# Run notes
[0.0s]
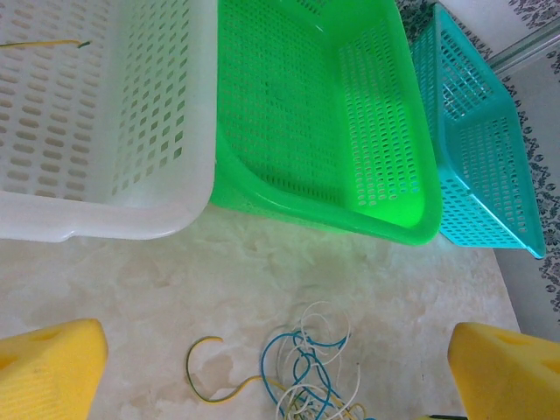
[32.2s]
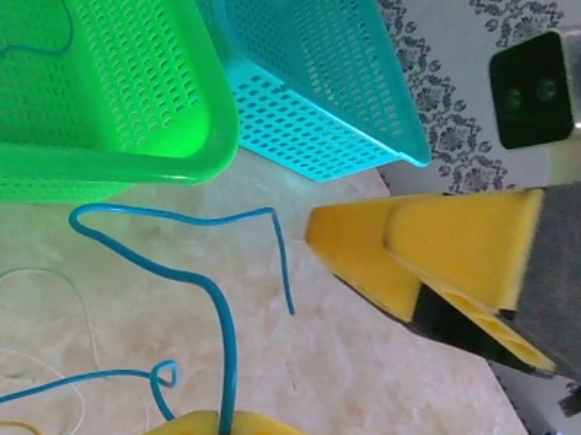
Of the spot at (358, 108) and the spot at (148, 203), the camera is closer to the spot at (148, 203).
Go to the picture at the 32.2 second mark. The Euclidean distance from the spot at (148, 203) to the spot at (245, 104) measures eleven centimetres.
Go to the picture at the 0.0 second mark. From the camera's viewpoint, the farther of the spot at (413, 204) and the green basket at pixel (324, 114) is the green basket at pixel (324, 114).
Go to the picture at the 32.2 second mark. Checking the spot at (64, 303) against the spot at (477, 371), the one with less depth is the spot at (64, 303).
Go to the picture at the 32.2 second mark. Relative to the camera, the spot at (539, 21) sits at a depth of sixty-seven centimetres.
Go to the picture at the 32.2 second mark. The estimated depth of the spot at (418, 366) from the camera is fifty-seven centimetres.
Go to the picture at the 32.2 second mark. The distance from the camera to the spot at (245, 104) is forty-five centimetres.
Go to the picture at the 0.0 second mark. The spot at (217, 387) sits twenty-five centimetres from the camera.
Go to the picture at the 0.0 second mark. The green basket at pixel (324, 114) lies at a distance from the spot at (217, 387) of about thirty-two centimetres.
